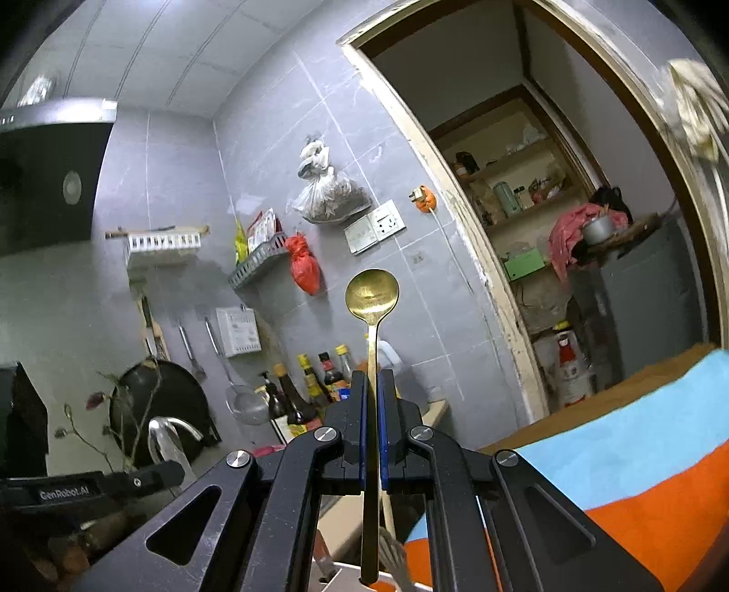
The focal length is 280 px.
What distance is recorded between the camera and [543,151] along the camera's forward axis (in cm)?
147.2

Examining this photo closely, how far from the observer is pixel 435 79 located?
1.553 m

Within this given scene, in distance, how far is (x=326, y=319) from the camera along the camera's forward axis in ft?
2.871

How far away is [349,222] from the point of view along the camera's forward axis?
0.766m

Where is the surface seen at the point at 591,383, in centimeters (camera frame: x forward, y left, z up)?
(118.5, -130.2, -44.4)

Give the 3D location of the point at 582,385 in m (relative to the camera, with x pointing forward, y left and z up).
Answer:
(1.210, -1.239, -0.451)

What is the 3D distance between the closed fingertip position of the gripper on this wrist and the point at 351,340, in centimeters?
71.5

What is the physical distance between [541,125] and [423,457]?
2157 mm

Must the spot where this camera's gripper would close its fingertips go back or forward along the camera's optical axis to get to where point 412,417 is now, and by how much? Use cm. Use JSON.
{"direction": "back", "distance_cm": 3.9}

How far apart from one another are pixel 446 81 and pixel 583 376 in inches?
87.02

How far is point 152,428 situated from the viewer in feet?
0.484

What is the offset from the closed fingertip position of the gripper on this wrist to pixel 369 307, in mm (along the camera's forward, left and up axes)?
(11, -1, 36)

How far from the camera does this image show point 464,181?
1.721 meters

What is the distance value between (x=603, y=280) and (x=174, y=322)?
4.688 ft

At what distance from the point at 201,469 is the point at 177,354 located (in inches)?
13.58

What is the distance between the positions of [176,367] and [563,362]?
5.730ft

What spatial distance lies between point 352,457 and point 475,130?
2.272 m

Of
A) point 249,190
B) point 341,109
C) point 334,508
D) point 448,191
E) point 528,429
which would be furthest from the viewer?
point 249,190

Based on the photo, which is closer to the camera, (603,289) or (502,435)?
(502,435)

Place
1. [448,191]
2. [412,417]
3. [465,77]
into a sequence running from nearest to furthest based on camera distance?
[412,417], [448,191], [465,77]

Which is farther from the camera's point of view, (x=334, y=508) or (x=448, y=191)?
(x=448, y=191)

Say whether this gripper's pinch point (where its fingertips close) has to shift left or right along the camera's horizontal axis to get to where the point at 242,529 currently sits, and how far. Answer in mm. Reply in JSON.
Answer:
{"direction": "left", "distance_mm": 30}

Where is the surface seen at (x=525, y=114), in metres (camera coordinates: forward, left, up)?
(1.443, -1.165, 1.413)

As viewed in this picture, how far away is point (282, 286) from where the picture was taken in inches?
37.55

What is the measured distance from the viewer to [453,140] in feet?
5.785

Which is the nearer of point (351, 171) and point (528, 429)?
point (528, 429)

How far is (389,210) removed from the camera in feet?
2.309
